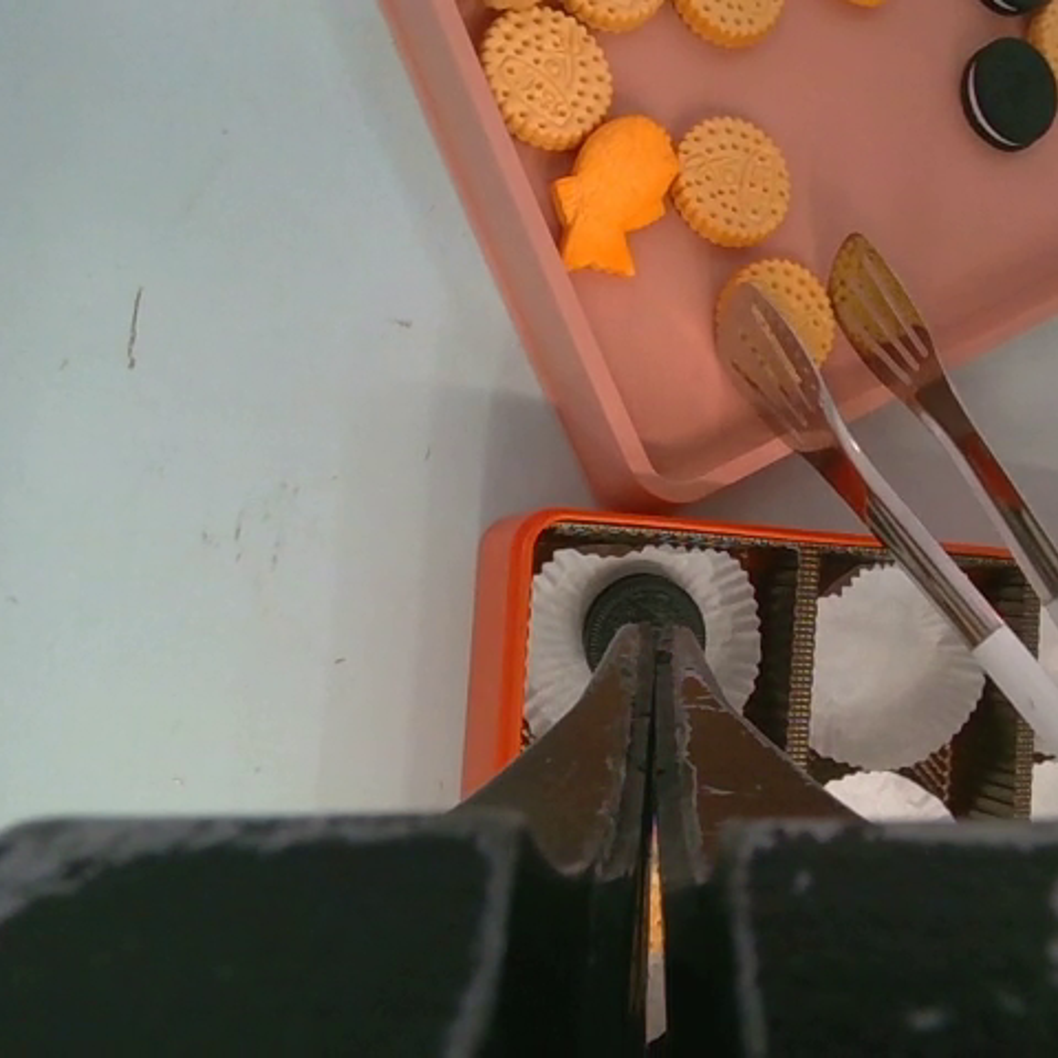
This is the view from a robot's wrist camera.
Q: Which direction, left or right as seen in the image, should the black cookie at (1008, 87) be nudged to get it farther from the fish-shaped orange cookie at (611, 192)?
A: right
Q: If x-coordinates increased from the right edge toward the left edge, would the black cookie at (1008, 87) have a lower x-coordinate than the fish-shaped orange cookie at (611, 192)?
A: yes
